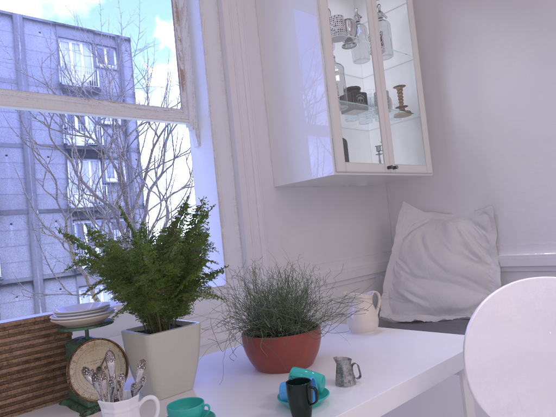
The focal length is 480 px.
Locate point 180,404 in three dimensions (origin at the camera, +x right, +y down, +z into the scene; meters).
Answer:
(-0.21, 0.43, 1.05)

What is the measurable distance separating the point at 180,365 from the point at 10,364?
1.41 feet

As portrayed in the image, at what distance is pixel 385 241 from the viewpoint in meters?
2.93

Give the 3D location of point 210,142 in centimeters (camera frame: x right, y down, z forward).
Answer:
(-31, -30, 218)

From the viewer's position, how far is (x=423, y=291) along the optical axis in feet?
8.20

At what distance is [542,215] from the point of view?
7.69 feet

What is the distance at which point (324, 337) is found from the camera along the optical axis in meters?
1.73

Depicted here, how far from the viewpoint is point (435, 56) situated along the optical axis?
2715 millimetres

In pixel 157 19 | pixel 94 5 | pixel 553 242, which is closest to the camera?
pixel 94 5

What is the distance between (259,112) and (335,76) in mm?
417

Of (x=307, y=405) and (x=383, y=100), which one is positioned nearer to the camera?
(x=307, y=405)

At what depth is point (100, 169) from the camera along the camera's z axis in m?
5.21

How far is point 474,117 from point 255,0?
1294mm

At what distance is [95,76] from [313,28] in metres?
0.95

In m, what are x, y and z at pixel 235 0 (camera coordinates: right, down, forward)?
(-0.20, -0.99, 2.29)

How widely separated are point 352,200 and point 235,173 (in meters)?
0.82

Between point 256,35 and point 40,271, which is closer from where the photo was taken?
point 256,35

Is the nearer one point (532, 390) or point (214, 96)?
point (532, 390)

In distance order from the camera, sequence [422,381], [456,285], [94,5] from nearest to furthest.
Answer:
1. [422,381]
2. [94,5]
3. [456,285]

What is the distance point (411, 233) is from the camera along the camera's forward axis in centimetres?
267

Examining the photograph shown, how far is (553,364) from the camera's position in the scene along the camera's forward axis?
1139 mm

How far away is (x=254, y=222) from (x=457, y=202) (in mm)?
1180

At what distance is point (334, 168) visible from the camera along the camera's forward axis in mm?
2067
